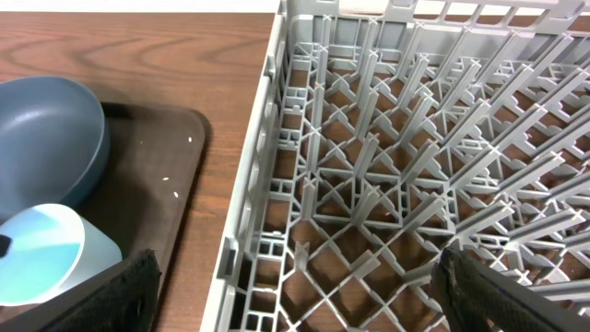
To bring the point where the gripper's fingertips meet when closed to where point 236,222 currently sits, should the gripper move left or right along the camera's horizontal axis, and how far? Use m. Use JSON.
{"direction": "left", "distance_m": 0.042}

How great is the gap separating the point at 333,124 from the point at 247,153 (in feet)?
0.515

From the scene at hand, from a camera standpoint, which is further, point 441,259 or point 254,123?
point 254,123

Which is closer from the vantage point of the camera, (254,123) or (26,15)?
(254,123)

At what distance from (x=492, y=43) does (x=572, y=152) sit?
166mm

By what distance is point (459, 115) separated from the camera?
0.371 metres

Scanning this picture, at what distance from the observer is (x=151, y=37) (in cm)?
46.8

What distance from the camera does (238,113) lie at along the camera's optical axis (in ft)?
1.303

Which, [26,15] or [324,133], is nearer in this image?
[324,133]

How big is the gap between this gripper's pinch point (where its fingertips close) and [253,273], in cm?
20.7

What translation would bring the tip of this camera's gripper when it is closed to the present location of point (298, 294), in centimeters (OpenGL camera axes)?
(0.6, -8.9, -19.1)

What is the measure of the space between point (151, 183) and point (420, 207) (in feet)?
0.973

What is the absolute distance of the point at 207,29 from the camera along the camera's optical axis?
47.7 cm

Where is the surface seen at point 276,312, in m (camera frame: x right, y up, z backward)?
(-0.014, -0.133, -0.269)

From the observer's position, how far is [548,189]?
318 millimetres

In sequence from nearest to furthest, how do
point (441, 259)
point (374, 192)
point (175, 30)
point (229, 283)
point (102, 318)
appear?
1. point (102, 318)
2. point (441, 259)
3. point (229, 283)
4. point (374, 192)
5. point (175, 30)

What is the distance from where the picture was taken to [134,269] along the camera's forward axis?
0.260 ft

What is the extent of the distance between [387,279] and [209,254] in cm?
18.1

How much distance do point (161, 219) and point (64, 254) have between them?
0.090 metres

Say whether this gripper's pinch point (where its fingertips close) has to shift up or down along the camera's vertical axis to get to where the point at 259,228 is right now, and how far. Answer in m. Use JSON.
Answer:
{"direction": "down", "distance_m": 0.029}

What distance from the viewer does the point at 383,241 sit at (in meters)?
0.306

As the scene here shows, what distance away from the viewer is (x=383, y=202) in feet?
1.043

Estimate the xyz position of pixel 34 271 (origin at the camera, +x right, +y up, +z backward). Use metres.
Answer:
(-0.226, -0.094, -0.260)

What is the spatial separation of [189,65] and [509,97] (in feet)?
1.426

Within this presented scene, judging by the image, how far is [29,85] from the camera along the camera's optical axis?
362mm

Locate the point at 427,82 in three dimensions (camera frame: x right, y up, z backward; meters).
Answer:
(0.187, 0.113, -0.411)

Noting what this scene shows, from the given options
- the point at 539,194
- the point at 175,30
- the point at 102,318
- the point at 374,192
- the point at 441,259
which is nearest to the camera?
the point at 102,318
